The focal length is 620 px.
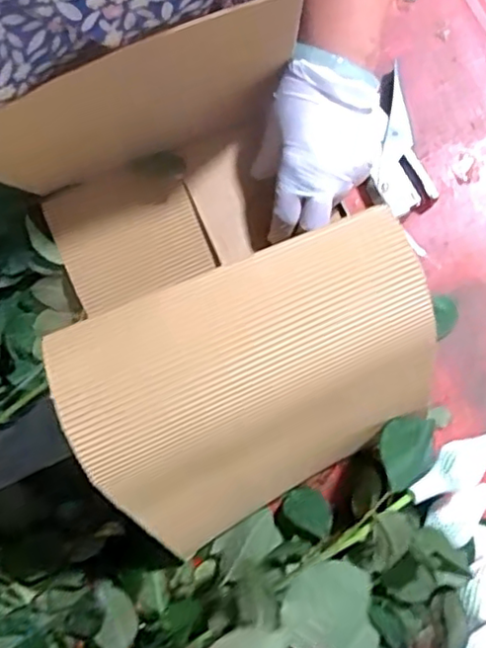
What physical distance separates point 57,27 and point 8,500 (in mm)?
372

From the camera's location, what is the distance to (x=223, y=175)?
495mm

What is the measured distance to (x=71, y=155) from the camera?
1.627 ft

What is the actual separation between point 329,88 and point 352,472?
0.985ft

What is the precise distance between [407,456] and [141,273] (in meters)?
0.24

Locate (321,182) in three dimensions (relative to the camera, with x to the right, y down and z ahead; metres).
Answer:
(0.056, -0.102, 0.429)

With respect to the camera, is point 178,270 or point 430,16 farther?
point 430,16

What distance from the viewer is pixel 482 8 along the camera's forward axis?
21.70 inches

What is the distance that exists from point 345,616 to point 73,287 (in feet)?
0.96

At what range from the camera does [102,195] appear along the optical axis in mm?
501

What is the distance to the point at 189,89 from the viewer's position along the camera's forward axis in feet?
1.60

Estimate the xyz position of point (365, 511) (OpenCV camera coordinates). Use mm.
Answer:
(88, 127, 458)

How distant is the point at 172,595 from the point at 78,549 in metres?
0.08

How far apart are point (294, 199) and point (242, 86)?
112 mm

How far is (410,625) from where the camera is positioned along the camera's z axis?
45.8cm

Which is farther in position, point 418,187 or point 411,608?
point 418,187

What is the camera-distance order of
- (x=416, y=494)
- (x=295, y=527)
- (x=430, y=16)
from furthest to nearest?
(x=430, y=16)
(x=295, y=527)
(x=416, y=494)

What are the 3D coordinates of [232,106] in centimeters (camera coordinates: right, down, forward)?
(-0.9, -17.7, 48.4)

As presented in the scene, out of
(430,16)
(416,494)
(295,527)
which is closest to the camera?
(416,494)

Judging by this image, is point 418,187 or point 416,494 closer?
point 416,494

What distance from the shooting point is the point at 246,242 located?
19.51 inches

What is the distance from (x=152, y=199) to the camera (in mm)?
502

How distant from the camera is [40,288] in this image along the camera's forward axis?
0.51 m
